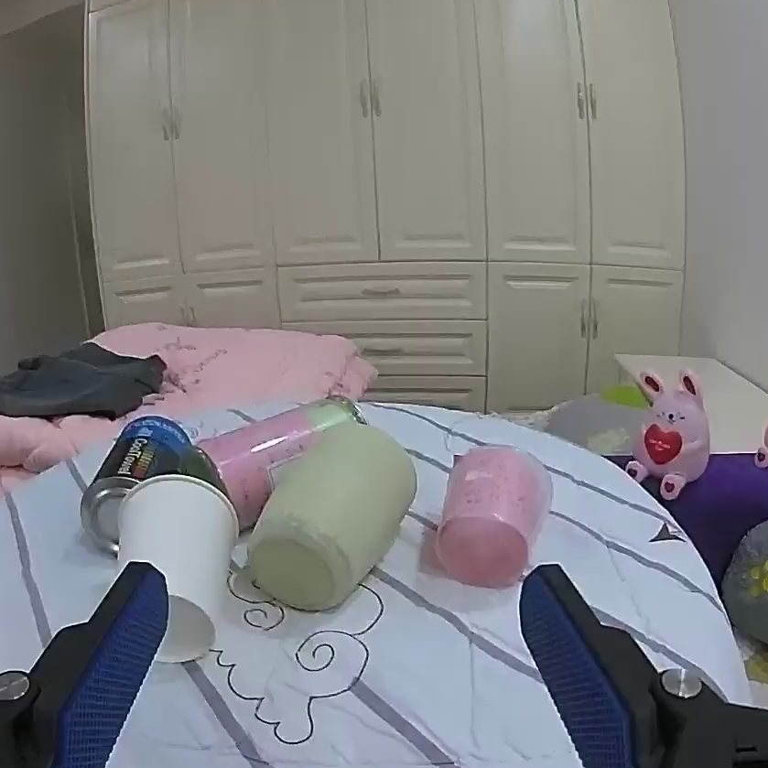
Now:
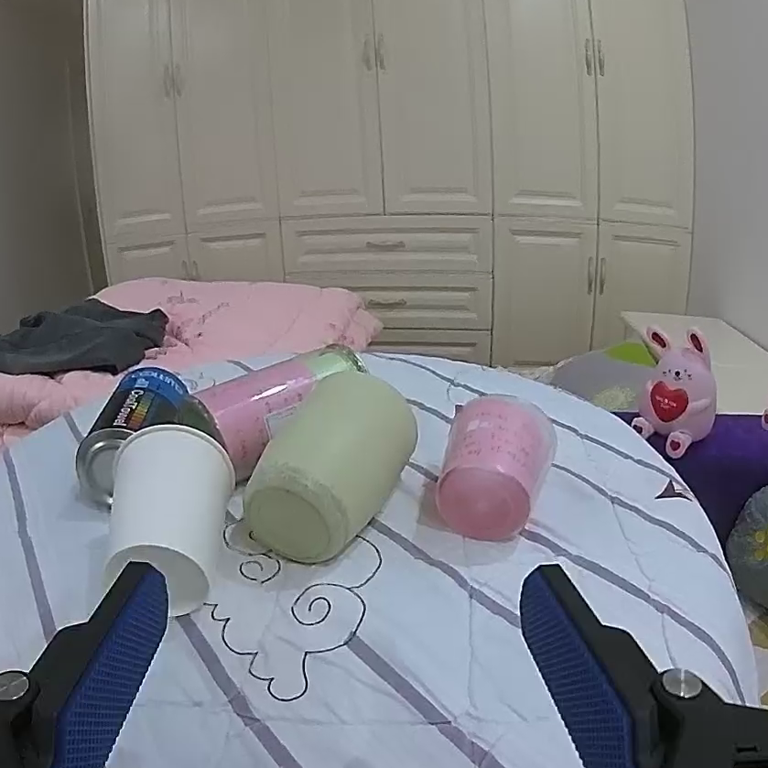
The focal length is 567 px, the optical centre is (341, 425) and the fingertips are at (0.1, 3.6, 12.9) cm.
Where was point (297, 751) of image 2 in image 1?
out of view
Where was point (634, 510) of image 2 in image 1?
[629, 553]
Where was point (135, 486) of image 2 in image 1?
[140, 535]
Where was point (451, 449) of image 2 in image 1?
[450, 499]
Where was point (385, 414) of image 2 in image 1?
[385, 464]
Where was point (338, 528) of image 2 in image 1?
[341, 577]
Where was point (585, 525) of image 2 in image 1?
[582, 569]
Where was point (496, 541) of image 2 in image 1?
[495, 588]
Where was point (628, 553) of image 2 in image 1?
[624, 594]
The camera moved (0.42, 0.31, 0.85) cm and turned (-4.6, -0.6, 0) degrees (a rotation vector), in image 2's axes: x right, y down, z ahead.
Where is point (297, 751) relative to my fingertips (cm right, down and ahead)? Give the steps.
In image 1: out of view, so can't triangulate
Depth by eye ≈ 19.0 cm
Right of the camera ≈ -1.7 cm
Down from the camera ≈ 12.4 cm
From the fingertips = (right, down, depth) − fingertips = (-1.7, 12.4, 19.0) − (0.1, 3.6, 12.9) = (-1.8, 8.8, 6.1) cm
Between the fingers? no
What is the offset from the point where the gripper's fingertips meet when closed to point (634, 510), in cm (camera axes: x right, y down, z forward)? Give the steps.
In image 1: (629, 553)
Lens distortion: too large to triangulate
Depth by eye ≈ 31.3 cm
Right of the camera ≈ 18.1 cm
Down from the camera ≈ 5.2 cm
From the fingertips = (right, down, depth) − fingertips = (18.1, 5.2, 31.3) − (0.1, 3.6, 12.9) = (18.0, 1.6, 18.4) cm
Between the fingers? no
